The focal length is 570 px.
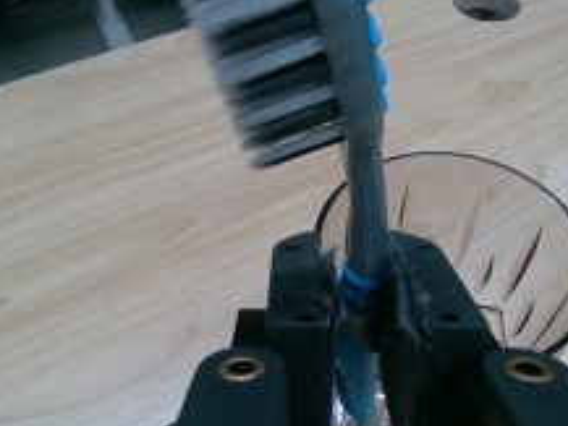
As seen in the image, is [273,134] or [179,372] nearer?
[273,134]

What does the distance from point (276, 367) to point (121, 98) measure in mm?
335

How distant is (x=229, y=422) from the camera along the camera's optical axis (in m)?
0.062

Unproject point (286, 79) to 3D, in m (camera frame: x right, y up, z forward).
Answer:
(0.000, 0.017, 0.076)

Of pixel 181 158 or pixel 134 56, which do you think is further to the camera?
pixel 134 56

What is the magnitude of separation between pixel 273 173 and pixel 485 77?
0.163m

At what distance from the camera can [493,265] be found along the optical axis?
0.205 metres

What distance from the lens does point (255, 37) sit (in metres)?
0.074

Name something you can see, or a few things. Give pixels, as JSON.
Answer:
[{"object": "clear cut-glass tumbler", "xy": [527, 260]}]

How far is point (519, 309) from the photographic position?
0.198 metres

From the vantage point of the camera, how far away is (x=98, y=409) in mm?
235

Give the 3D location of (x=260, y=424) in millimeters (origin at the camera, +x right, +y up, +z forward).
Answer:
(-3, -23, 61)

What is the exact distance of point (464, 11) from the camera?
1.417 feet

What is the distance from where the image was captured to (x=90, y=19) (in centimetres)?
174.6

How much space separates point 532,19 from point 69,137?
0.335m

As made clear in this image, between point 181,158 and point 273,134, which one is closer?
point 273,134

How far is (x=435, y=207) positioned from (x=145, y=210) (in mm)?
169

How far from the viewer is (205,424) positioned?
6.1cm
